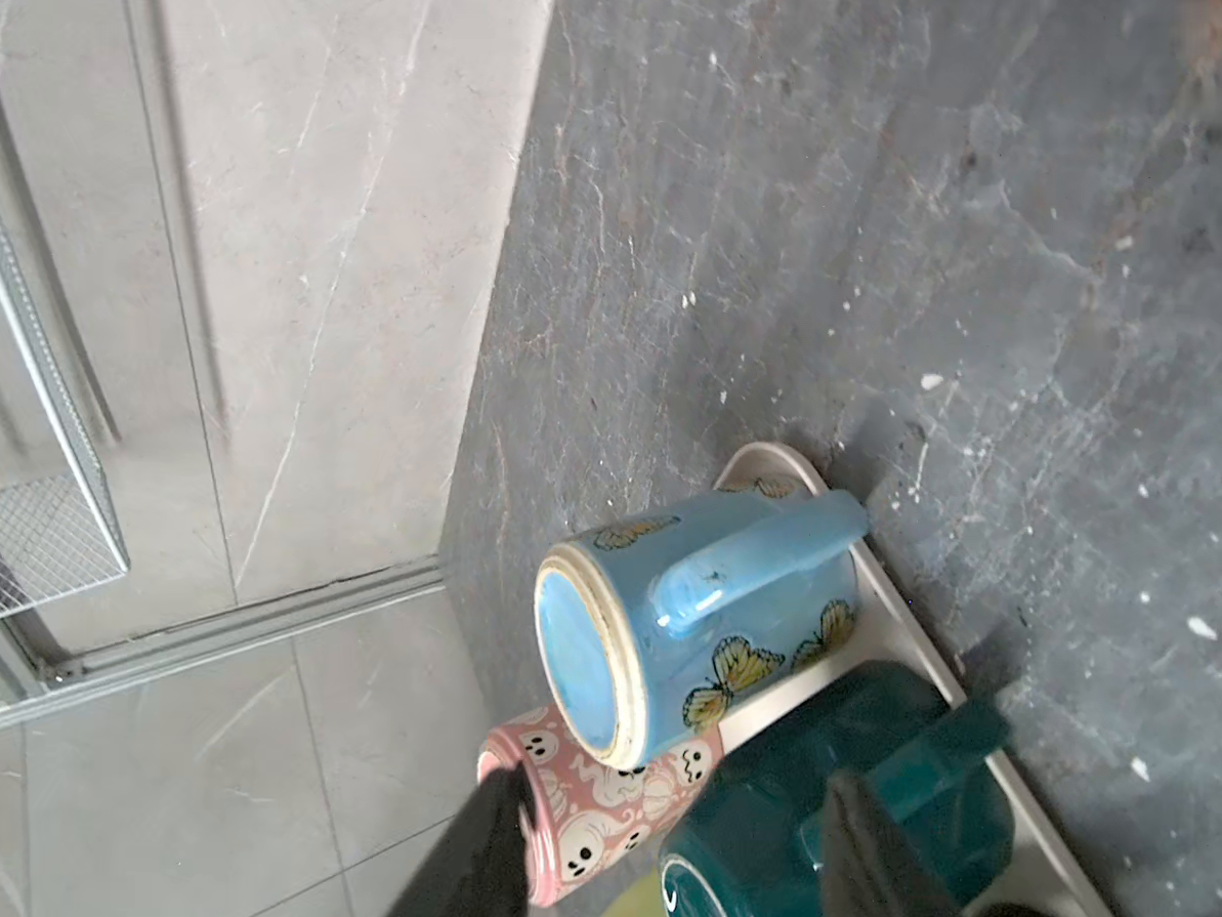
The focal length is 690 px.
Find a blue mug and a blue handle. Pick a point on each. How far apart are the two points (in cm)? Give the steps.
Blue mug: pixel (692, 601), depth: about 22.8 cm
Blue handle: pixel (809, 533), depth: about 24.3 cm
Gap in the image plane: about 4.6 cm
Depth gap = 24.3 - 22.8 = 1.5 cm
Distance = sqrt(gap in the image plane^2 + depth gap^2) = sqrt(4.6^2 + 1.5^2) = 4.8 cm
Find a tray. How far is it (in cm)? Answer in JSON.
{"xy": [1041, 879], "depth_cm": 24.3}
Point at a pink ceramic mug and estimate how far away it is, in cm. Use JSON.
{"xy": [604, 810], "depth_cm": 35.5}
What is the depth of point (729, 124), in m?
0.323
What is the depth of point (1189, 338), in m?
0.187
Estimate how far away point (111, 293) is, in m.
0.481
